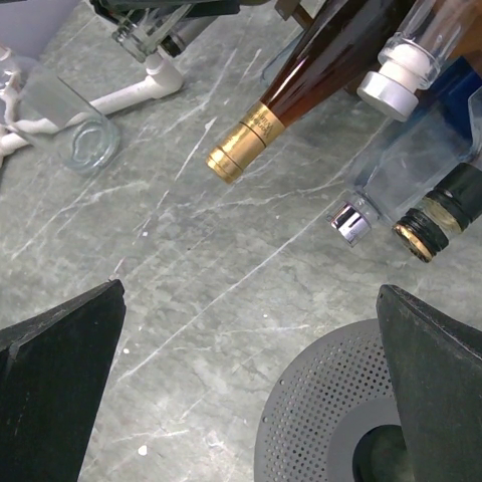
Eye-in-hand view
If the items were listed from top to bottom as they appear in the image, would the amber bottle located at (355, 24) come before the grey perforated disc located at (329, 404)?
A: no B: yes
-> B: yes
Which side of the image, left or right, is nearer to the grey perforated disc located at (329, 404)?
A: right B: left
-> A: right
After exchanging the two side halves of this picture, would the right half contain the grey perforated disc located at (329, 404)?
A: yes B: no
-> B: no
